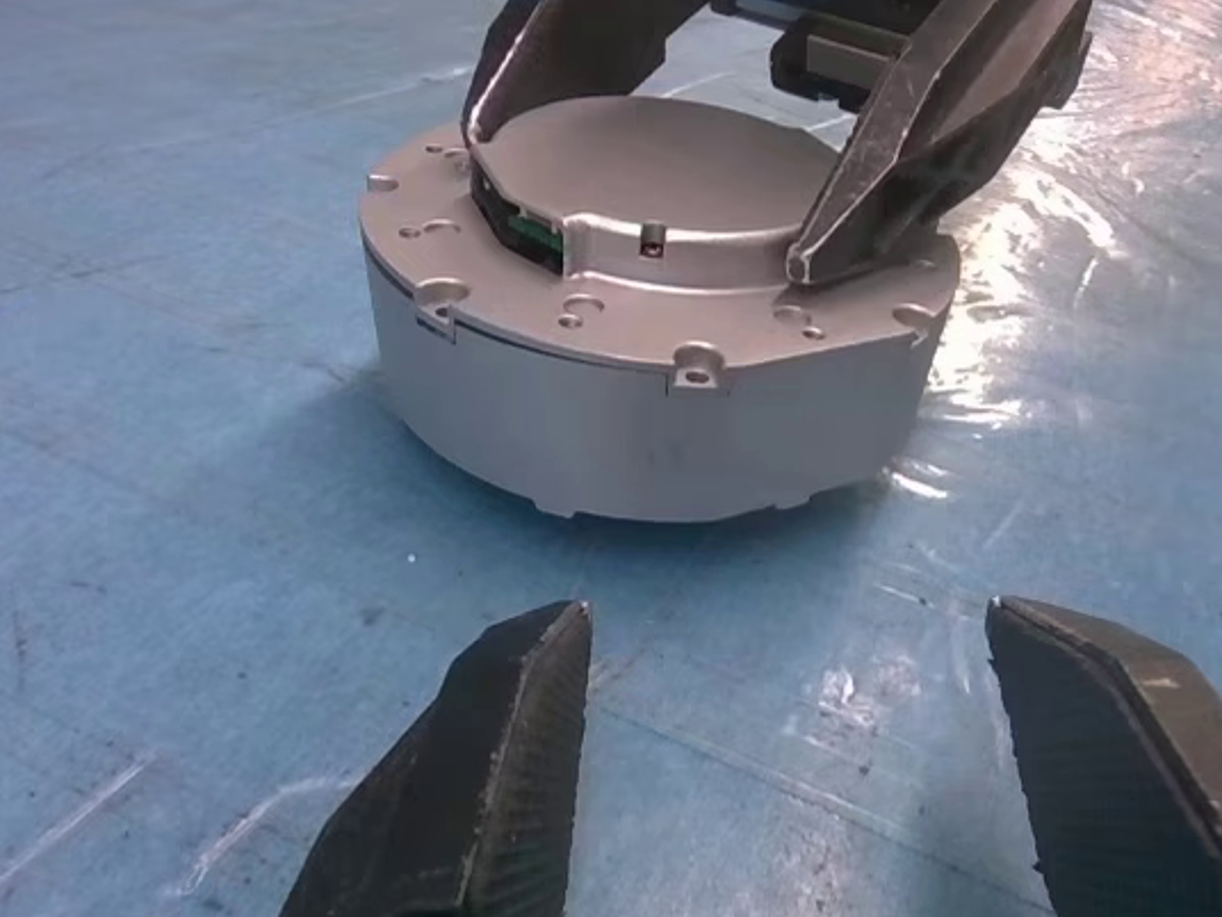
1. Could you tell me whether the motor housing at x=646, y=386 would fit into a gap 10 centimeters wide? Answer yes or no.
yes
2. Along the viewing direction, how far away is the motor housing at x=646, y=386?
Seen from the camera, the motor housing at x=646, y=386 lies at a depth of 0.109 meters.
